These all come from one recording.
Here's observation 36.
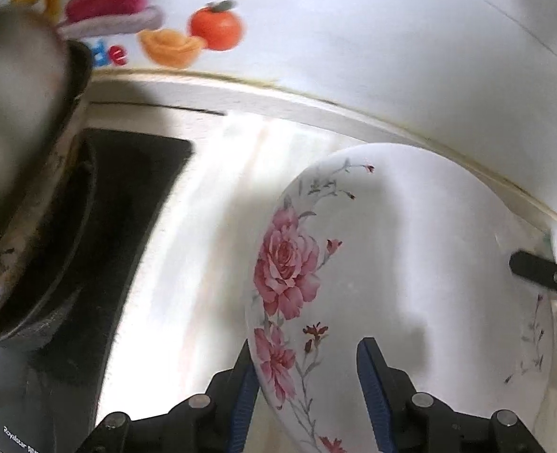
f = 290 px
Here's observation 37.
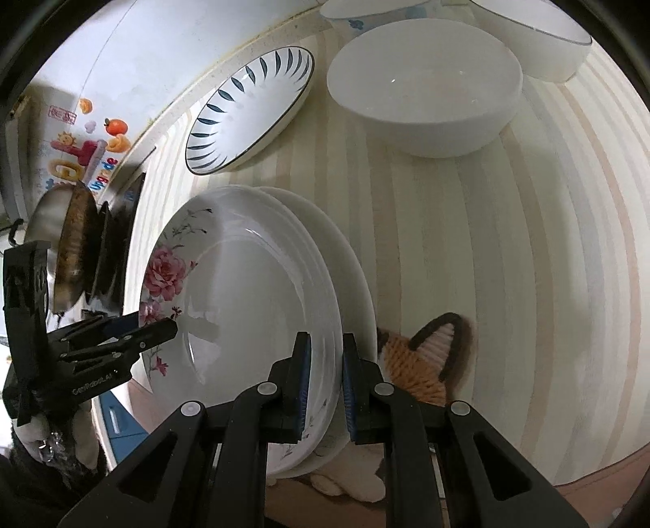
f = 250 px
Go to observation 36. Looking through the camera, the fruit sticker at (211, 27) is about 27.6 centimetres away.
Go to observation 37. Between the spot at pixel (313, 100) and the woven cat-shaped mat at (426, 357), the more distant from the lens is the spot at pixel (313, 100).
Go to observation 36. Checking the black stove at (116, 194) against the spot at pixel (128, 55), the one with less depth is the black stove at (116, 194).
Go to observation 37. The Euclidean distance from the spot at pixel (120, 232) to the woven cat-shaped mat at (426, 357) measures 57.5 centimetres.
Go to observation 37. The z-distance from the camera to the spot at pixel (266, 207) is 13.4 centimetres.
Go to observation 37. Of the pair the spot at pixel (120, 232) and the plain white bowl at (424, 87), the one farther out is the spot at pixel (120, 232).
